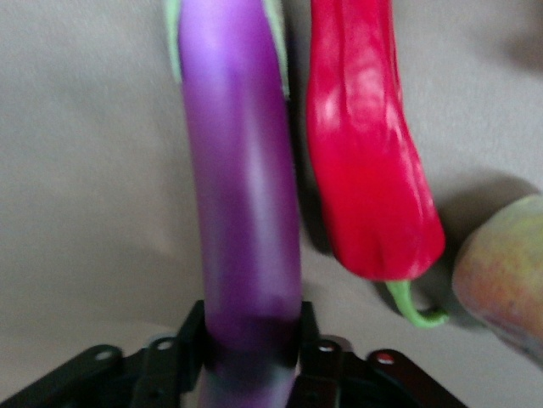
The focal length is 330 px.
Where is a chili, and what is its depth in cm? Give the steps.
Pixel: (369, 153)
Edge pixels: (316, 176), (417, 153)
Apparent size = √((417 − 316)² + (176 − 153)²) = 104 px
True size ≈ 3.3 cm
Depth = focal length × true size / apparent size = 330 × 3.3 / 104 = 10.5 cm
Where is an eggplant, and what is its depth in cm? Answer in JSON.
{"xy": [242, 170], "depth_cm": 10.5}
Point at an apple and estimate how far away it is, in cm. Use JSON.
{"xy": [507, 280], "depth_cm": 11.6}
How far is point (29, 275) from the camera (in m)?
0.15
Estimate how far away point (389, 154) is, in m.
0.10
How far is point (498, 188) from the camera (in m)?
0.14
